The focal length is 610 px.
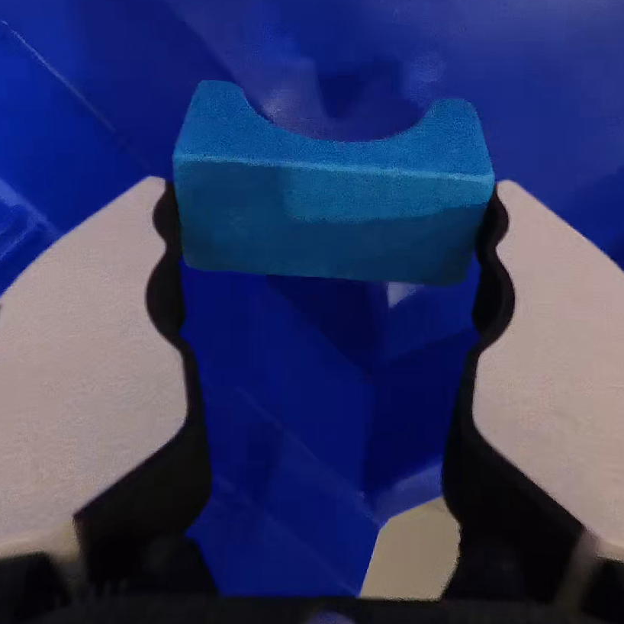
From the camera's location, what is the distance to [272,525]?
18.3cm

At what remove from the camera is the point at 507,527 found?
2.88 inches

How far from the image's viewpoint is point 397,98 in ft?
0.58

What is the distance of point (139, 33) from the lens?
17.6 centimetres

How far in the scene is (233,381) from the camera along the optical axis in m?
0.19

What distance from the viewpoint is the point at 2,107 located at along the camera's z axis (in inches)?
6.59

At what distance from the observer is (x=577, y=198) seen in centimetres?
18.9

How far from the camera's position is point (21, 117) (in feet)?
0.56

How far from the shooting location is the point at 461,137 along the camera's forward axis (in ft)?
0.39
